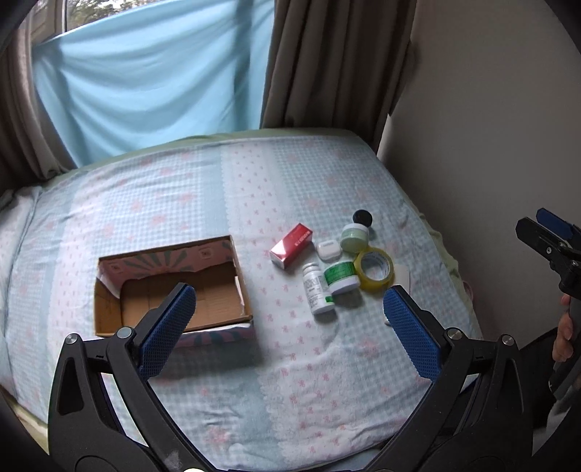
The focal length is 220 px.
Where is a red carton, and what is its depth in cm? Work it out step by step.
Pixel: (291, 245)
Edges: (273, 263), (308, 228)
Span in the image = √((308 - 273)² + (263 - 228)²) = 49 px
Physical span ≈ 12.2 cm
Distance from the camera = focal length × physical span / span in the image = 220 × 12.2 / 49 = 54.8 cm
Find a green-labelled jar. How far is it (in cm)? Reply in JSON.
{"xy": [340, 277], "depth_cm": 46.2}
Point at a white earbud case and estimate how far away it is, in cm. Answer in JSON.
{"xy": [329, 251], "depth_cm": 56.6}
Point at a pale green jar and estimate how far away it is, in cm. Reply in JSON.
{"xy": [355, 237], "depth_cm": 53.4}
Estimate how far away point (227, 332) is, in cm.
34.5
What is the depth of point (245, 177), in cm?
72.4
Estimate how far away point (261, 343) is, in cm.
41.5
